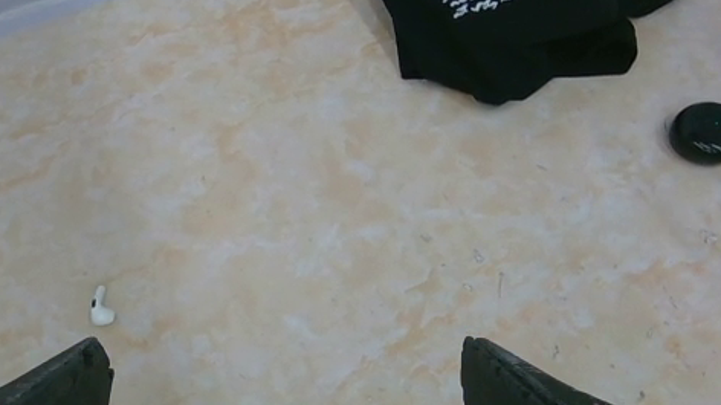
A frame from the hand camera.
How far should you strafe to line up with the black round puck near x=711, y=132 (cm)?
About 29.6 cm right.
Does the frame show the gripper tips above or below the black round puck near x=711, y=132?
In the frame, the gripper tips are below the black round puck near x=711, y=132.
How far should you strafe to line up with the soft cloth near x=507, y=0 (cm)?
About 16.1 cm right.
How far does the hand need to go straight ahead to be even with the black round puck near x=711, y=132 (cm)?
About 26.5 cm along the axis.
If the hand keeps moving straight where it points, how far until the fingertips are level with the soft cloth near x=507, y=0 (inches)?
Approx. 14.0 in.
